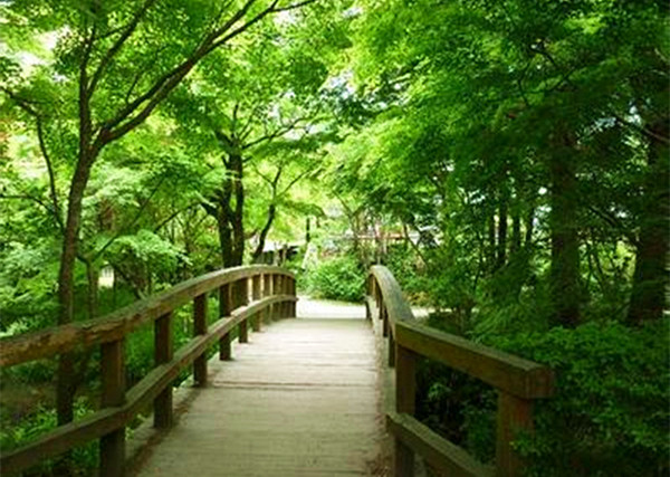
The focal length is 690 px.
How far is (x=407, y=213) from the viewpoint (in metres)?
11.4

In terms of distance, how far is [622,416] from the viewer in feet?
7.44

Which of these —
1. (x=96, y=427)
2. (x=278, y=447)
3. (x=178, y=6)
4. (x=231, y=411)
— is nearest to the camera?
(x=96, y=427)

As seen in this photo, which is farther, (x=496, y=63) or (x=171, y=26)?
(x=171, y=26)

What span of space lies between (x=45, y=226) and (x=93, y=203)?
80 cm

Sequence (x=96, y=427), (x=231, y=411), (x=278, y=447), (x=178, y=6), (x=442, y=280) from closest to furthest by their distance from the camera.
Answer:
1. (x=96, y=427)
2. (x=278, y=447)
3. (x=231, y=411)
4. (x=178, y=6)
5. (x=442, y=280)

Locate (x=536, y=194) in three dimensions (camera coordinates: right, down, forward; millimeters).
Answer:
(1358, -293, 4668)

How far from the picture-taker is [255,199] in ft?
47.4

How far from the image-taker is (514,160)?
15.8 feet

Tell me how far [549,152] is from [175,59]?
416cm

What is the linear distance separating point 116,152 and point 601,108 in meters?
6.96

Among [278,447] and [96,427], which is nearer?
[96,427]

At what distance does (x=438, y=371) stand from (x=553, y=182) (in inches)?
86.0

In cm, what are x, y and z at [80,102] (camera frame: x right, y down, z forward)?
(-212, -114, 579)

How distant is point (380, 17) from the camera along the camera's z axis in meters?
5.72

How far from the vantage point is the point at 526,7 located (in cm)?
371

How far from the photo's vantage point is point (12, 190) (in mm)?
8117

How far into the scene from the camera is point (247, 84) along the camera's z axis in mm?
10258

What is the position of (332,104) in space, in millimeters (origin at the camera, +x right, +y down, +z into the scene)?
(-44, -2099, 10852)

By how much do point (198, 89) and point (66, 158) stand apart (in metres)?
2.64

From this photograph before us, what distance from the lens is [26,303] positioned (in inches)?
398

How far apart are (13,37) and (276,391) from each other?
3992 mm
